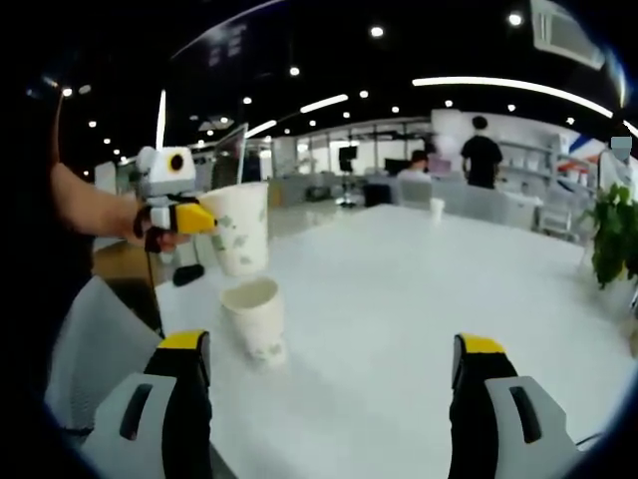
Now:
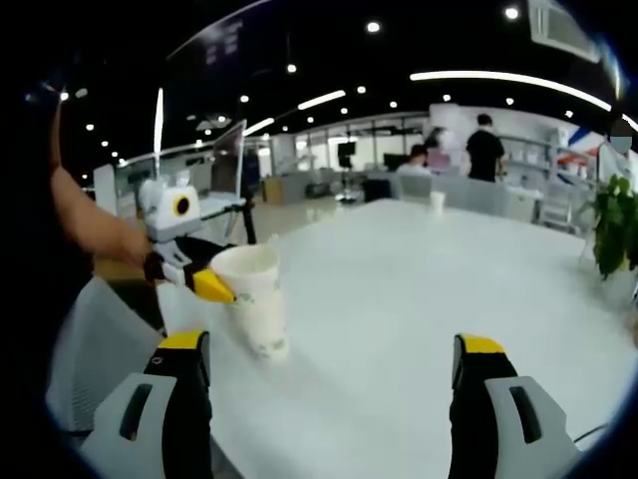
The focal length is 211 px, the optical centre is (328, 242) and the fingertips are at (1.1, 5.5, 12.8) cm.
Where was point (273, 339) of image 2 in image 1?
[270, 344]
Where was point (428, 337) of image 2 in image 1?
[425, 343]
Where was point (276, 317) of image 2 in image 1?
[273, 324]
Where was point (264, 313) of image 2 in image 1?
[261, 320]
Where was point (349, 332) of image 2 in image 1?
[345, 338]
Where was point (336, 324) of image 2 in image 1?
[333, 330]
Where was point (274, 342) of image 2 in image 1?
[271, 347]
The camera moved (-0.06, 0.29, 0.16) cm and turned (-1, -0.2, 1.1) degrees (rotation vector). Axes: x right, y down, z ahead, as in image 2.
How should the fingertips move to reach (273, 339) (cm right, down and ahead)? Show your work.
Match in image 1: (270, 344)
Lens distortion: too large to triangulate
Depth ≈ 22.3 cm
Right of the camera ≈ -6.6 cm
Down from the camera ≈ 11.4 cm
Offset = (right, down, depth) − fingertips = (-6.6, 11.4, 22.3) − (1.1, 5.5, 12.8) = (-7.7, 5.9, 9.5) cm
If I closed now, would that point be between the fingertips? no
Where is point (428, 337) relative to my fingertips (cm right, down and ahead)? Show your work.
Match in image 1: (425, 343)
Lens distortion: too large to triangulate
Depth ≈ 25.4 cm
Right of the camera ≈ 14.1 cm
Down from the camera ≈ 13.5 cm
Offset = (right, down, depth) − fingertips = (14.1, 13.5, 25.4) − (1.1, 5.5, 12.8) = (13.0, 8.0, 12.6) cm
If I closed now, would that point be between the fingertips? no
